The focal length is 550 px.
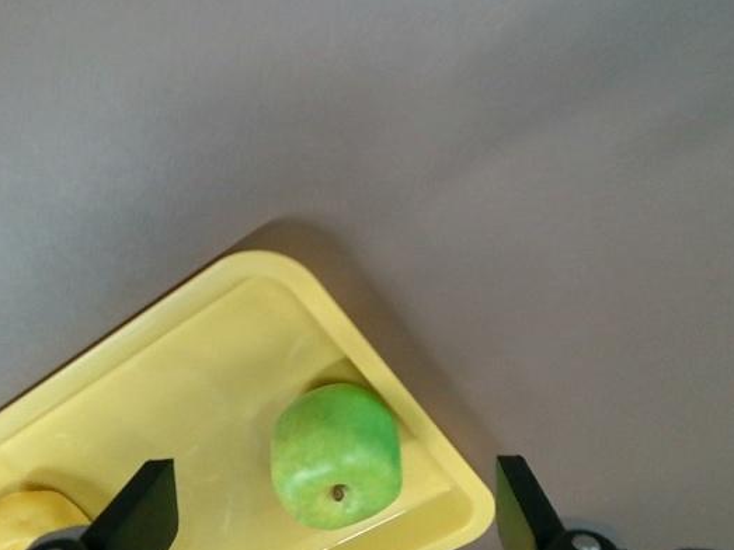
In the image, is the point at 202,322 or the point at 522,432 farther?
the point at 522,432

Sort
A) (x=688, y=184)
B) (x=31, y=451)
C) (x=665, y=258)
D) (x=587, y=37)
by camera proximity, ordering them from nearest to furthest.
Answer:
(x=587, y=37)
(x=688, y=184)
(x=665, y=258)
(x=31, y=451)

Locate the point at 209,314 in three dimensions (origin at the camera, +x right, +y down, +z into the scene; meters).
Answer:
(-0.095, 0.024, 0.330)

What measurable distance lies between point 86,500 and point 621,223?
16.05 inches

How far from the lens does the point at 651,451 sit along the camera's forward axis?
0.386m

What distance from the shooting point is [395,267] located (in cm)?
32.0

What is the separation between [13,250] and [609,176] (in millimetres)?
342

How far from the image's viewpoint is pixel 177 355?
0.343 m

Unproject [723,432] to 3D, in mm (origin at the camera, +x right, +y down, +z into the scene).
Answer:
(252, 112, 379)

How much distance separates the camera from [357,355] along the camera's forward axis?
309mm

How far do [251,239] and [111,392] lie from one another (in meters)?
0.147

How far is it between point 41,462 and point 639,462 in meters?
0.424

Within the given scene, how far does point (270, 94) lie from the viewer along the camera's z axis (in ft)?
0.907

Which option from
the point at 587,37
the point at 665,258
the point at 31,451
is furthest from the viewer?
the point at 31,451

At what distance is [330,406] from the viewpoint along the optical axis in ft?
1.065

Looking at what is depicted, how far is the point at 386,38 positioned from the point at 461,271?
135 mm

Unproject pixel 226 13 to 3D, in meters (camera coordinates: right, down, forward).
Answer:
(-0.068, -0.126, 0.259)

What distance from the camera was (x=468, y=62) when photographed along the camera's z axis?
0.883 ft

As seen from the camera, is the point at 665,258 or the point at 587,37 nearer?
the point at 587,37

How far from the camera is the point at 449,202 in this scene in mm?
302

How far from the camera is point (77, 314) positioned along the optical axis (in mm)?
335

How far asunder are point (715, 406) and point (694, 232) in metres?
0.138

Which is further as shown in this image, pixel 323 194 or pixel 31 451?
pixel 31 451
